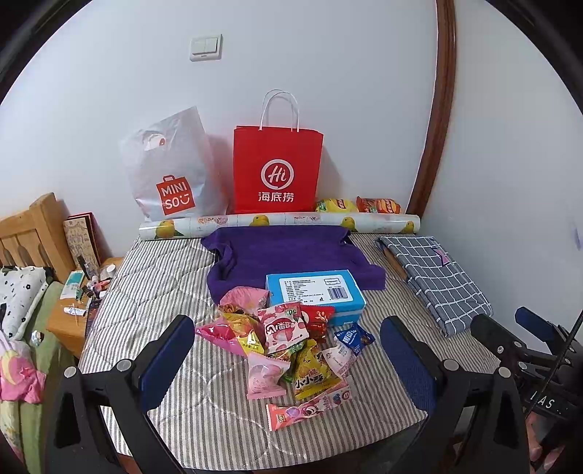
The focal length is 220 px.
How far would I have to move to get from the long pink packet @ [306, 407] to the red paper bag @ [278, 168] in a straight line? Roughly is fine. roughly 52 cm
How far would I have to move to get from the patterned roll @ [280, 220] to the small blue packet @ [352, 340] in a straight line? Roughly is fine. roughly 36 cm
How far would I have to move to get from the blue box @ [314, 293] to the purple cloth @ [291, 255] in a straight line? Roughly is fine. roughly 18 cm
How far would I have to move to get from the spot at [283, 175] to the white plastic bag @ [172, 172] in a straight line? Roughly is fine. roughly 28 cm
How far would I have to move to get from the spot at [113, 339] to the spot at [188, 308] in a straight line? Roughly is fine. roughly 16 cm
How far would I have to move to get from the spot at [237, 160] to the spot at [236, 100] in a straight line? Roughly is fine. roughly 19 cm
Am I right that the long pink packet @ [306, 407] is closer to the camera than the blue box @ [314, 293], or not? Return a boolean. true
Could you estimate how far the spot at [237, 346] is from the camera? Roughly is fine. roughly 27 cm
